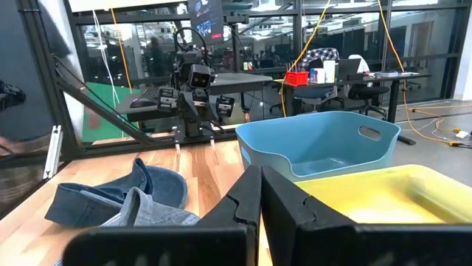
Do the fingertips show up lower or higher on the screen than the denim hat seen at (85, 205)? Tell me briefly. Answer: The fingertips are higher in the image.
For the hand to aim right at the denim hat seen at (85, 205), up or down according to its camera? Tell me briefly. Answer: The answer is down.
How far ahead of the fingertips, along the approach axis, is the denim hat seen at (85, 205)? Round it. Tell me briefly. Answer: It's 22 cm.
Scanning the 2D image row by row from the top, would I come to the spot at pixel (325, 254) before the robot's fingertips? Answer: No.
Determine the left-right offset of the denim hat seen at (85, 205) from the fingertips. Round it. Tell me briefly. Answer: Estimate: 26 cm left.
